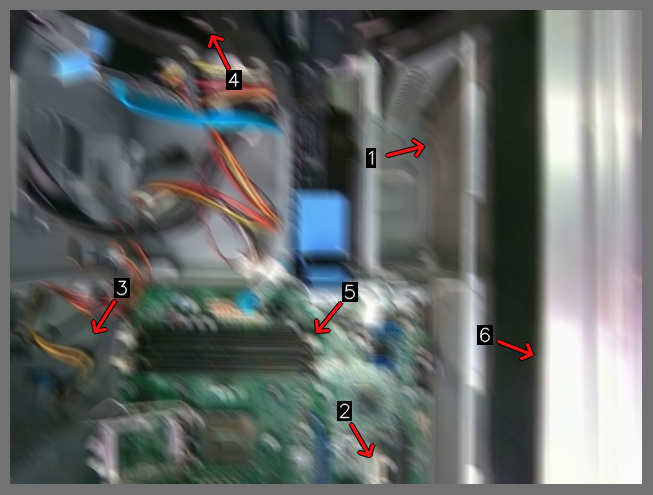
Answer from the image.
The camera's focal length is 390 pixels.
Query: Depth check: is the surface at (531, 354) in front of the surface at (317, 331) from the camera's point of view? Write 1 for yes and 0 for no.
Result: 1
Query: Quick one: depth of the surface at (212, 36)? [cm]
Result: 10.2 centimetres
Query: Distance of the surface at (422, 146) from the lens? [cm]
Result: 32.1 centimetres
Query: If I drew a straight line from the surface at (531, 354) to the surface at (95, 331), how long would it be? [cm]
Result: 32.5 centimetres
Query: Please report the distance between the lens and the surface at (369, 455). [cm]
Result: 30.6 centimetres
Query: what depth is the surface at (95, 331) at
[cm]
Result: 32.4 centimetres
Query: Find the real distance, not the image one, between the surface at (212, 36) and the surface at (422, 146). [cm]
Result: 24.6 centimetres
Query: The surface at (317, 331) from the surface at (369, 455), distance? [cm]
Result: 10.7 centimetres
